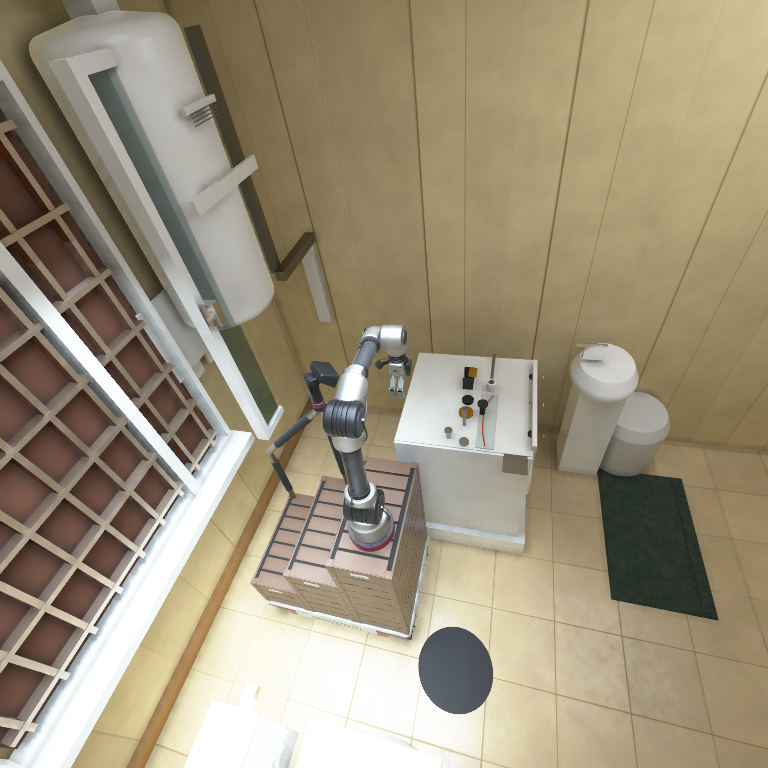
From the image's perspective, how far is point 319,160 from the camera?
1980mm

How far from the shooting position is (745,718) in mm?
1749

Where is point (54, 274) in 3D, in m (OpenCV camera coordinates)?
(-1.028, -0.342, 1.314)

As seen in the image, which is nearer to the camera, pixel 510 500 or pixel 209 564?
pixel 510 500

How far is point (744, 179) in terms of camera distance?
1632mm

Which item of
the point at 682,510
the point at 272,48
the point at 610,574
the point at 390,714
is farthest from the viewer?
the point at 682,510

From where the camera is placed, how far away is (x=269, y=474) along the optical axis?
2801 mm

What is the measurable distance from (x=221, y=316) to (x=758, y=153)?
6.877ft

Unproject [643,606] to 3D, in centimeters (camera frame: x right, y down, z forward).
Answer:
(128.2, 109.9, 208.0)

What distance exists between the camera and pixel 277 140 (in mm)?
1961

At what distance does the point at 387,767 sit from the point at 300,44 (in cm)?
265.9

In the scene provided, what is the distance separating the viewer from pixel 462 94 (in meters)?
1.659

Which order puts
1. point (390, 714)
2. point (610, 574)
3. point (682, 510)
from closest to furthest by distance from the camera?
point (390, 714) < point (610, 574) < point (682, 510)

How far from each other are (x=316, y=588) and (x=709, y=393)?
92.56 inches

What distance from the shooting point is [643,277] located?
2.000 meters

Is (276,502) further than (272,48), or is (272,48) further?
(276,502)

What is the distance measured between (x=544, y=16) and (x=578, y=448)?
6.622 ft

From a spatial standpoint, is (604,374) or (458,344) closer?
(604,374)

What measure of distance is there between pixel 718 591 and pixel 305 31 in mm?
3128

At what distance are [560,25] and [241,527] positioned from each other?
2.779 meters

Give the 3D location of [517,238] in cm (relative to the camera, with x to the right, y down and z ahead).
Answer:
(63.9, -69.6, 201.4)

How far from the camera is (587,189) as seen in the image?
70.50 inches

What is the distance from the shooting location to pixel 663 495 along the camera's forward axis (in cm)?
244.9
